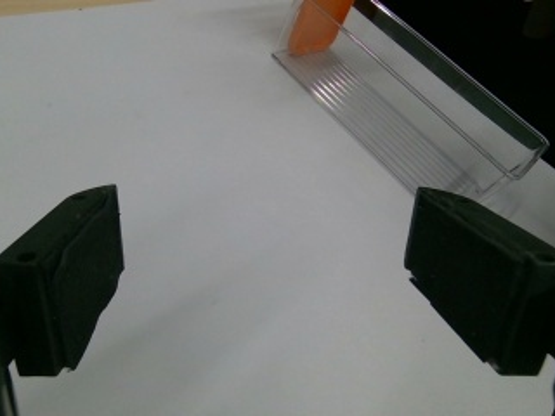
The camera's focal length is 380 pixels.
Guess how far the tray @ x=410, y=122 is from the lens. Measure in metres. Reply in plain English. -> The depth of the tray @ x=410, y=122 is 0.440 m.
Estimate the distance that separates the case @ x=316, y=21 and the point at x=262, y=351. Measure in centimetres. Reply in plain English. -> Straight-line distance, the case @ x=316, y=21 to the point at x=262, y=351: 34.7 cm.
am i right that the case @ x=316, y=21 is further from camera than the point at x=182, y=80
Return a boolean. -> true
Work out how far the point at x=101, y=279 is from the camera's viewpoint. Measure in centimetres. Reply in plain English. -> From the lens, the point at x=101, y=279 is about 8.4 cm away.
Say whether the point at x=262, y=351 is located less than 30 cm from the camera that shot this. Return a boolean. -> true
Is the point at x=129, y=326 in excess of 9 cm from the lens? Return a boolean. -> true
